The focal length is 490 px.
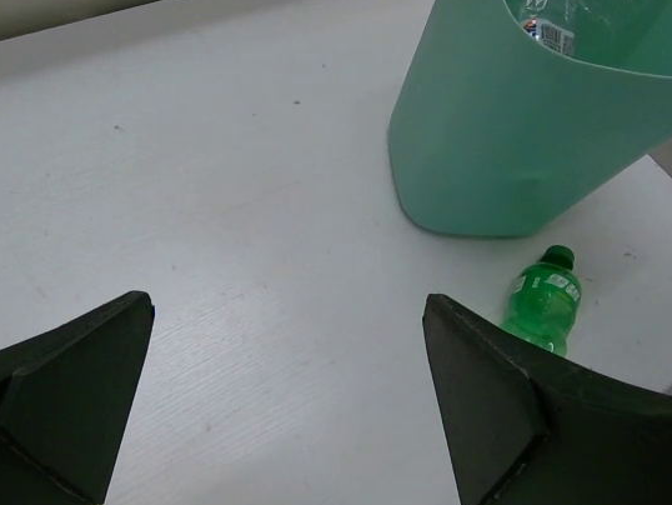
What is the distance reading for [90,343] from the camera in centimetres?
10.7

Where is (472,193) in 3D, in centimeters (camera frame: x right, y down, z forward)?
(12.3, -5.4, 45.3)

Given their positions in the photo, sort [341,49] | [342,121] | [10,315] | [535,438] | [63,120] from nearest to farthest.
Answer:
[535,438] < [10,315] < [63,120] < [342,121] < [341,49]

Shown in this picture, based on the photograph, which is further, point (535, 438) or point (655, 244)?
point (655, 244)

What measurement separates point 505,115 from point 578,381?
0.318 metres

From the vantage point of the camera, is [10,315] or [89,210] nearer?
[10,315]

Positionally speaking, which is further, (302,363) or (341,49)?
(341,49)

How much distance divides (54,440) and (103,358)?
0.025 metres

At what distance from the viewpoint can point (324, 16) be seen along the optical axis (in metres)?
0.650

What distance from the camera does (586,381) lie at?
8.3 cm

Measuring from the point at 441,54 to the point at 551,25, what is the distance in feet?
0.336

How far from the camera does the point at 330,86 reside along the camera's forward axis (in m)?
0.599

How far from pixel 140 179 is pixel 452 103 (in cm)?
31.1

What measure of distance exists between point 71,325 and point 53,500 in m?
0.037

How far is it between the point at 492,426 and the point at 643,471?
42 mm

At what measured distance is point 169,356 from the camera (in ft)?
1.397

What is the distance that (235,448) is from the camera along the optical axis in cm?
40.8

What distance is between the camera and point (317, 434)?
1.403 feet

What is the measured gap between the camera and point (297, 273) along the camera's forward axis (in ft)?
1.597

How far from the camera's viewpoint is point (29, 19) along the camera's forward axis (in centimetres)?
54.2

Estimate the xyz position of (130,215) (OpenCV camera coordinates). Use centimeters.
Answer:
(-20.4, -3.6, 47.2)

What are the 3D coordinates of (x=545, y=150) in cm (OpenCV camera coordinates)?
(16.0, -7.8, 38.5)

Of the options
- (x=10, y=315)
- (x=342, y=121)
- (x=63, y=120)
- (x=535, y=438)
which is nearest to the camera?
(x=535, y=438)
